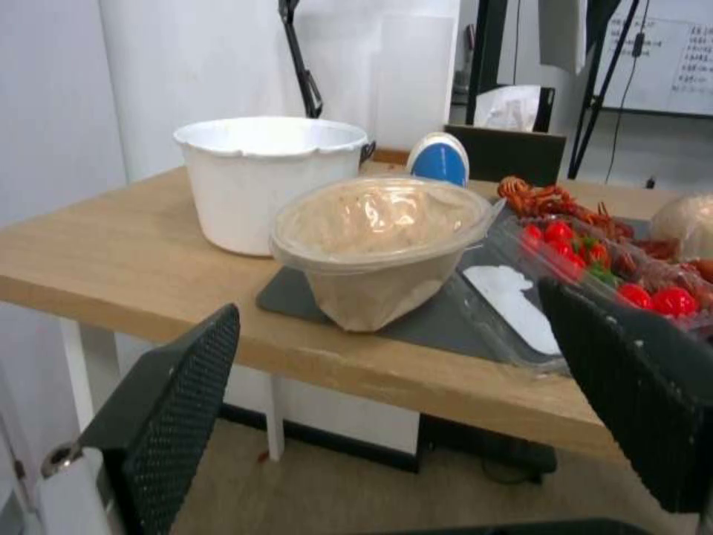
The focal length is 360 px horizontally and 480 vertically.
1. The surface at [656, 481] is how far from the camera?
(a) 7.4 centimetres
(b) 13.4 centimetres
a
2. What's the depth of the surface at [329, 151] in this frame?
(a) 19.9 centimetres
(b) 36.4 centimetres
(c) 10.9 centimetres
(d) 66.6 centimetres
b
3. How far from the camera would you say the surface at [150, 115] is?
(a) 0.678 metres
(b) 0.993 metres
b
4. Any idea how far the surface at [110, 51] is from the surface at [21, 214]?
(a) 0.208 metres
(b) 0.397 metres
b
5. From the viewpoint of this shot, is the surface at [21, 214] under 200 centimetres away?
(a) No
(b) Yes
b
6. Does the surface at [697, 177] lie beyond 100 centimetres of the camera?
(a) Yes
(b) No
a
